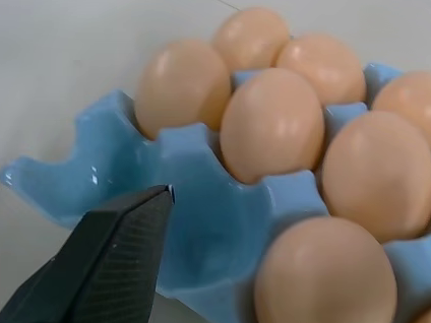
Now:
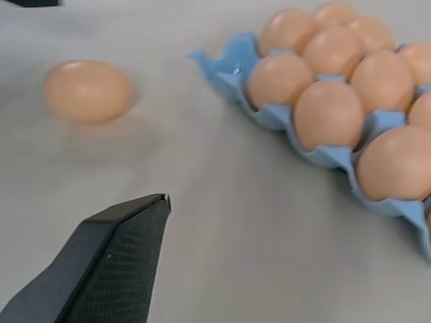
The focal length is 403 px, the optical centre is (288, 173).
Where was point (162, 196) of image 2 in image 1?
on the gripper
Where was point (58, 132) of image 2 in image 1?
out of view
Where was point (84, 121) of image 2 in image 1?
out of view
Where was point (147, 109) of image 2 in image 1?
out of view
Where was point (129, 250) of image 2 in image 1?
on the gripper
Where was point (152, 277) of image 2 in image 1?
on the gripper
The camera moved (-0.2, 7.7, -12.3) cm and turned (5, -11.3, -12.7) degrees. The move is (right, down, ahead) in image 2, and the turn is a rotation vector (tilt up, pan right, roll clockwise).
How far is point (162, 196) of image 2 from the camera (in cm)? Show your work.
Same point in image 1: it moves with the camera, so can't triangulate
Depth by eye ~ 9.9 cm
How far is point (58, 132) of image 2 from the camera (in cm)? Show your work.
Same point in image 1: out of view, so can't triangulate
Depth by eye ~ 25.9 cm
